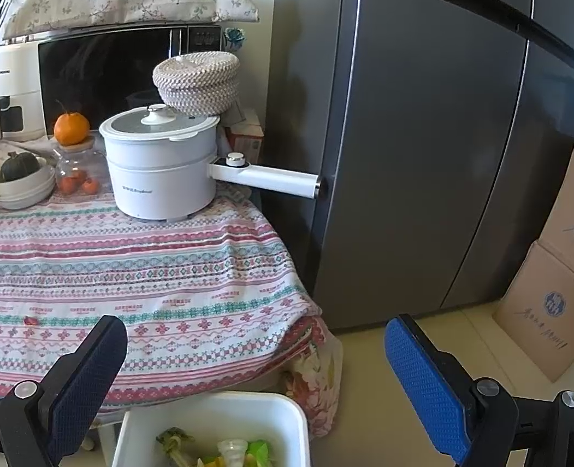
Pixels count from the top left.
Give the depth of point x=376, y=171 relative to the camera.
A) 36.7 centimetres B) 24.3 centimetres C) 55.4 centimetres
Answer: C
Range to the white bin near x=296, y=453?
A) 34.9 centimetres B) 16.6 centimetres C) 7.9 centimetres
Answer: A
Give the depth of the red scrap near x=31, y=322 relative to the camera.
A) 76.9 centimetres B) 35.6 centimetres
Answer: B
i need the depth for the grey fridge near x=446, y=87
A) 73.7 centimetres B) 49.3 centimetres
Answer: B
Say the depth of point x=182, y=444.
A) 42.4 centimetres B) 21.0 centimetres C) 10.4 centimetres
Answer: A
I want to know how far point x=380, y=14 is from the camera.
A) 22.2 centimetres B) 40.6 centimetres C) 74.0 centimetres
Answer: B
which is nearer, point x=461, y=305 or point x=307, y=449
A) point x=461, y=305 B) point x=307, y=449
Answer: B
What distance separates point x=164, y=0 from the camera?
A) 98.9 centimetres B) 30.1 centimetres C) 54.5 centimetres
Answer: C
